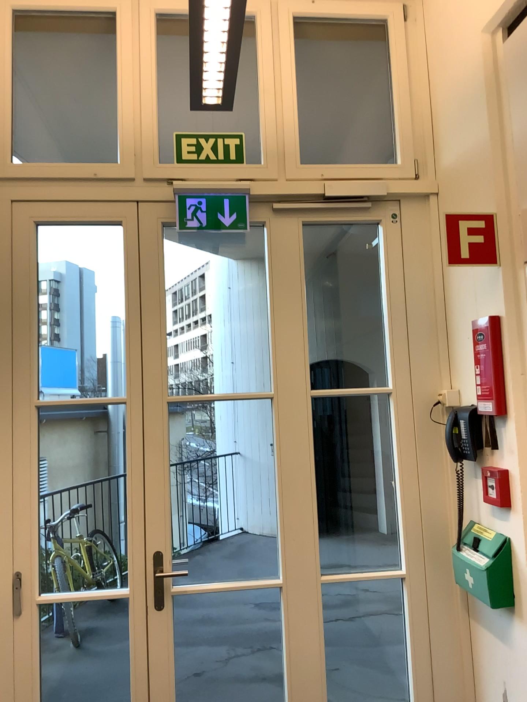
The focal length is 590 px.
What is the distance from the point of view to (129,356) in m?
2.48

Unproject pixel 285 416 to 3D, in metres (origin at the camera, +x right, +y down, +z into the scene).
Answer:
(0.10, 0.31, 2.50)

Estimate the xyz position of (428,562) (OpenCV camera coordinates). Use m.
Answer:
(0.71, 0.94, 2.51)

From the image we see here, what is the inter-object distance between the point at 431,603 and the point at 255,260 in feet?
5.52

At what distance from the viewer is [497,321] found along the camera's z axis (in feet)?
6.91

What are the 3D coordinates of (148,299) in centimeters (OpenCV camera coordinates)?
(-49, -19, 249)

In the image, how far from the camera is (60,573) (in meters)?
3.68

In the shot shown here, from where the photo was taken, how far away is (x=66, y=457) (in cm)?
407

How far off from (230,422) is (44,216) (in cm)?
277

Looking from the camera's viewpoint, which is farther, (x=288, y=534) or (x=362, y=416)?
(x=362, y=416)

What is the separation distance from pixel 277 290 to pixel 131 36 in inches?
50.8

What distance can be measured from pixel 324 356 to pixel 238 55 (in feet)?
7.74

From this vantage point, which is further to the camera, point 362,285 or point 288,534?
point 362,285

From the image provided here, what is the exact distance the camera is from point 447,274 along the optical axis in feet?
8.31

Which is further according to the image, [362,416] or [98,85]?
[362,416]

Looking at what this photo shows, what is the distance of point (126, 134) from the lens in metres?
2.60

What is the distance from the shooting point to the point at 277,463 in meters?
2.50

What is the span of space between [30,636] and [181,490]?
2.52m

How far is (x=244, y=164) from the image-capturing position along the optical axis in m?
2.57

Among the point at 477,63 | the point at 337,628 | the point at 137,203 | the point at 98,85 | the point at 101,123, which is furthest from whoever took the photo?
the point at 337,628

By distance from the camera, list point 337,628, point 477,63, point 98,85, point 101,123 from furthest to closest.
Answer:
point 337,628 > point 101,123 > point 98,85 > point 477,63

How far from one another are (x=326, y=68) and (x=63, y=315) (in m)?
2.43

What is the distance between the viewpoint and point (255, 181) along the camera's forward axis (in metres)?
2.54
